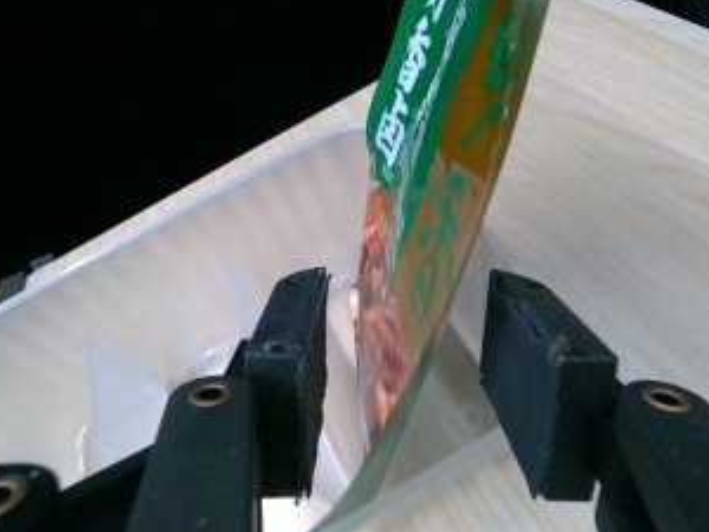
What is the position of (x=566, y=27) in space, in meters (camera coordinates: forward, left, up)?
(0.388, -0.160, 0.181)

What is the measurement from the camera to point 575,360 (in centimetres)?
7.0

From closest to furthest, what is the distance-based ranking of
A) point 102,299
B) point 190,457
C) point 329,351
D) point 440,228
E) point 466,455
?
1. point 190,457
2. point 440,228
3. point 466,455
4. point 102,299
5. point 329,351

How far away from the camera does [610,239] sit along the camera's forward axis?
10.55 inches

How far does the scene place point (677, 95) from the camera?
0.315 meters

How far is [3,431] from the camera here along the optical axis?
243mm

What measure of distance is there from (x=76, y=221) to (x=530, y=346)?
2.973ft

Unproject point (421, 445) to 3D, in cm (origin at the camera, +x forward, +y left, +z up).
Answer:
(23.2, -3.1, -8.2)

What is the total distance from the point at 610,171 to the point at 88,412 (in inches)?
12.79

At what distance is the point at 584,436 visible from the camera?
2.87 inches

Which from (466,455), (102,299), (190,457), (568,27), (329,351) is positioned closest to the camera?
(190,457)

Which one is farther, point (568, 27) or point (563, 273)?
point (568, 27)

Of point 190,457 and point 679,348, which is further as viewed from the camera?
point 679,348

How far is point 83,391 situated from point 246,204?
0.450ft

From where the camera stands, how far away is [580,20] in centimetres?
38.8

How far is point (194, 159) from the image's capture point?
33.46 inches

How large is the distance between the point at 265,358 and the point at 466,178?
0.193ft

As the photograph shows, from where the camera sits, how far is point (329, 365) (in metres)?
0.271

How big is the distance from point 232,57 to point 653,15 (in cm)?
57.3

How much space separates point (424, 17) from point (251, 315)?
0.588 ft

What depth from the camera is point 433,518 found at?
0.212m

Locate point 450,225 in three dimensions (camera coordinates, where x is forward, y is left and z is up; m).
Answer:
(0.098, -0.018, 0.008)
